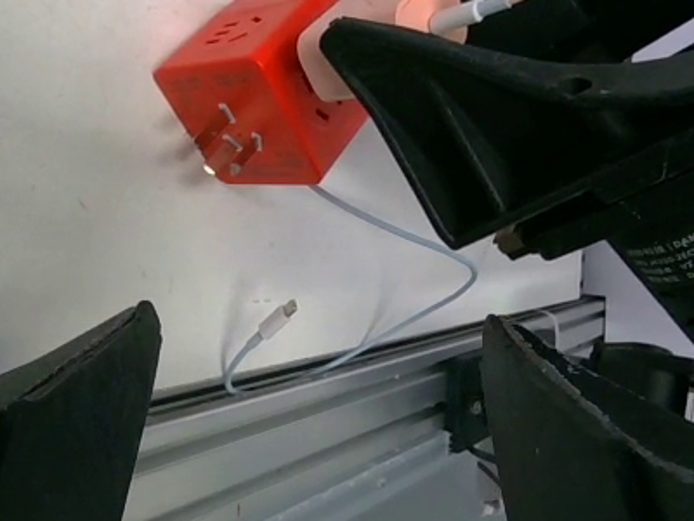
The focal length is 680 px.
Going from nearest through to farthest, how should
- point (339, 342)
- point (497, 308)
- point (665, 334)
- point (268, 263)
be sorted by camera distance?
point (268, 263), point (339, 342), point (497, 308), point (665, 334)

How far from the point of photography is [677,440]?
8.0 cm

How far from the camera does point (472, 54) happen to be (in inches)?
7.59

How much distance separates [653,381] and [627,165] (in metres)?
0.336

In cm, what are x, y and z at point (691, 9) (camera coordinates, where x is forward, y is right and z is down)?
(21.2, 10.9, -8.0)

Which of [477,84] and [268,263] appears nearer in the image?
[477,84]

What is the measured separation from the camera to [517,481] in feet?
0.390

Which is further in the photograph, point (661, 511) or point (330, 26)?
point (330, 26)

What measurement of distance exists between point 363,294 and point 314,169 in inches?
6.03

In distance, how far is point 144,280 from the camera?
27.6 centimetres

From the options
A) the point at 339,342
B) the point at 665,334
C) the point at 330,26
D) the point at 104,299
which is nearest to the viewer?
the point at 330,26

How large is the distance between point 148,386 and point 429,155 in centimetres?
11.9

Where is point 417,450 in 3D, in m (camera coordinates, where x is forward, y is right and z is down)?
(0.460, 0.047, 0.128)

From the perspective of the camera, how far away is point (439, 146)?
216 millimetres

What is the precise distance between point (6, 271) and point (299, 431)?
0.182 metres

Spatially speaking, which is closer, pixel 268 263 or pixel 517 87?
pixel 517 87

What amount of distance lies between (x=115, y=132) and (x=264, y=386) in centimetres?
14.7

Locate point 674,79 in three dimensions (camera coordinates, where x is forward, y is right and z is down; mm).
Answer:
(165, 81, -45)

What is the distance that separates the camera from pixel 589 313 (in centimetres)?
75.6

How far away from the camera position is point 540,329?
63.3 centimetres

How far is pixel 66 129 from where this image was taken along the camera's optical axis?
0.243 m

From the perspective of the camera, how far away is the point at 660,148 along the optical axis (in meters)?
0.171

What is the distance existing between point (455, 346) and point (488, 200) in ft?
0.974
